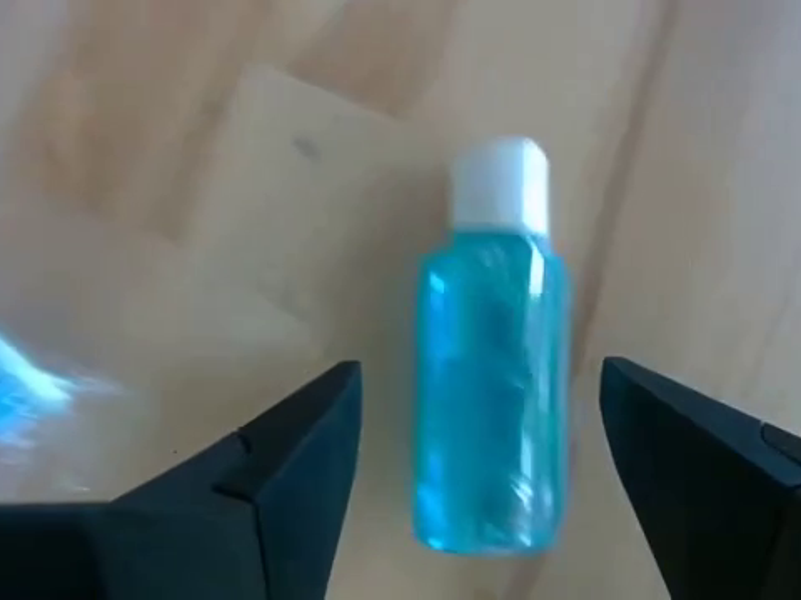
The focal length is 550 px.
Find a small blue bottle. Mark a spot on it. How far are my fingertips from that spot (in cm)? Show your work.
Where the fingertips would meet: pixel (493, 389), depth ≈ 10.9 cm
Small blue bottle: pixel (489, 392), depth ≈ 10.8 cm
Ahead = object depth − fingertip depth = 10.8 − 10.9 = -0.1 cm
Right of the fingertips ≈ -0.1 cm
Down from the fingertips ≈ 0.1 cm
Total distance = √(ahead² + right² + down²) = √((-0.1)² + (-0.1)² + 0.1²) = 0.2 cm
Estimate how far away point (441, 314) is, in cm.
11.1
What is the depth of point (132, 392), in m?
0.126
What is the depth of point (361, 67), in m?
0.137
